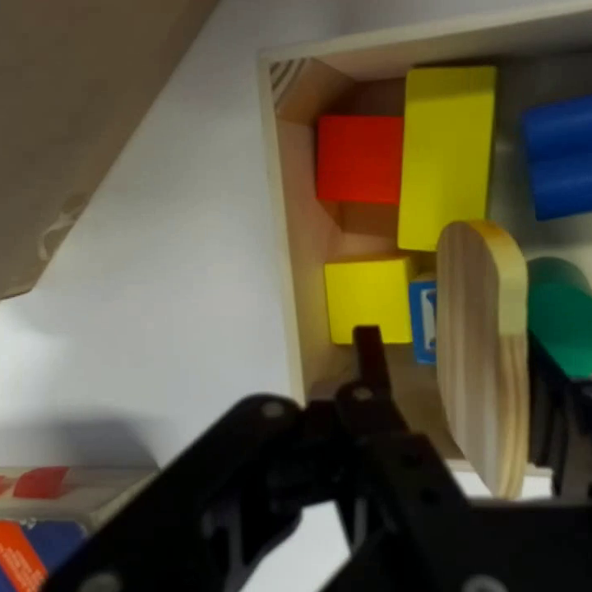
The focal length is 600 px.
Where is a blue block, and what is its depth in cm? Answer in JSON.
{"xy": [425, 284], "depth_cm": 19.8}
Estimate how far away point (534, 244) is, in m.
0.22
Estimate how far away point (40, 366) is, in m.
0.30
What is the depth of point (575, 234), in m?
0.21
